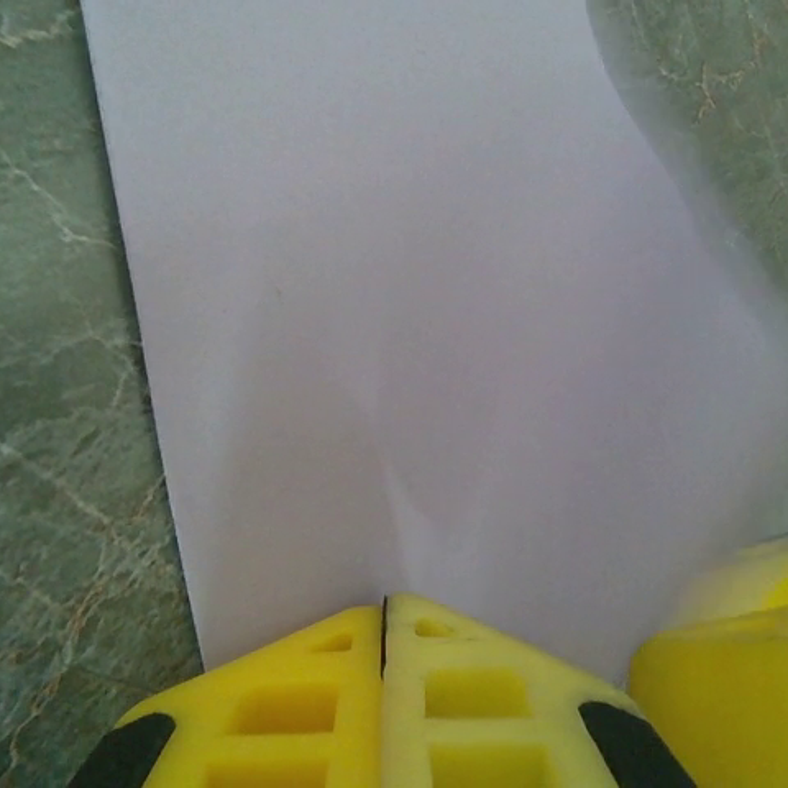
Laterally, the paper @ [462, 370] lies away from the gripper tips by 1.1 cm right.
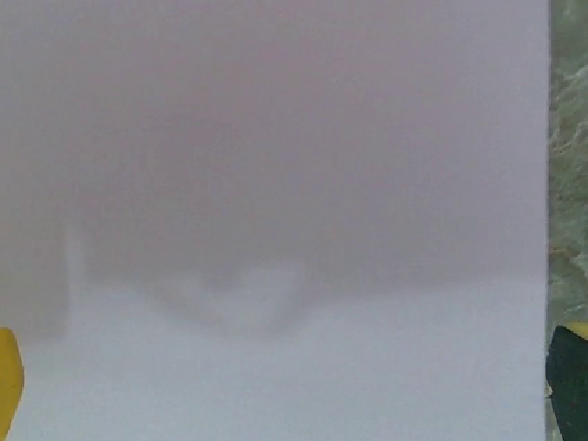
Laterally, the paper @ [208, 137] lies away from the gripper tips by 1.4 cm left.
